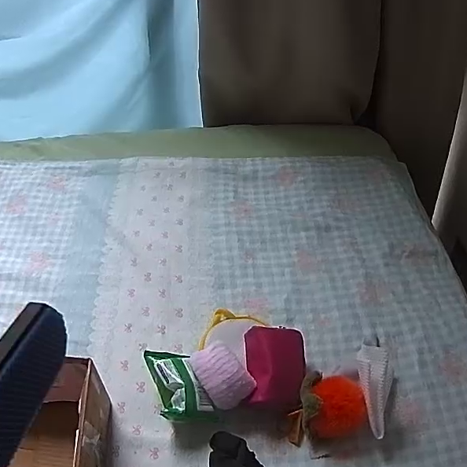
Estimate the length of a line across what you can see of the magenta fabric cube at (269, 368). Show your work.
Actual span ~ 6.8 cm
Opposite edges: (246, 368), (305, 369)
Span in the image = sqrt((305 - 246)**2 + (369 - 368)**2) = 59 px
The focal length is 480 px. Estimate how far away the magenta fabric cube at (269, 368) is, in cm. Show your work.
Depth = focal length * actual span / span in the image = 480 * 6.8 / 59 = 55.3 cm
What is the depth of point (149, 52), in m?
1.163
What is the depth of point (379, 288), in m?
0.671
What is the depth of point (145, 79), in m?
1.202
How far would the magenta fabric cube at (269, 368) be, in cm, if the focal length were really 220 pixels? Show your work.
Depth = focal length * actual span / span in the image = 220 * 6.8 / 59 = 25.4 cm
